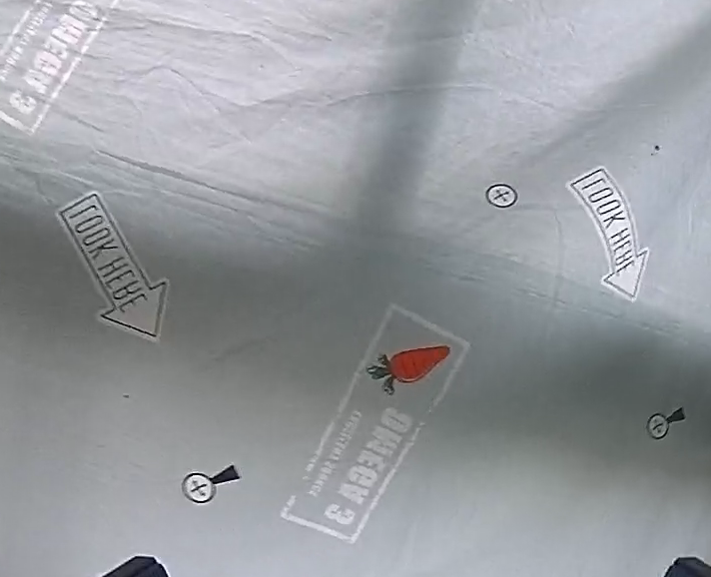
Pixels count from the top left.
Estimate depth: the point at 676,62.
~30.1 inches
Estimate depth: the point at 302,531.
~27.0 inches
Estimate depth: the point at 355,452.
~26.9 inches
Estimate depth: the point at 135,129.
~26.5 inches
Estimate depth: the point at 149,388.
~26.1 inches
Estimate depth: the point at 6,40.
~25.7 inches
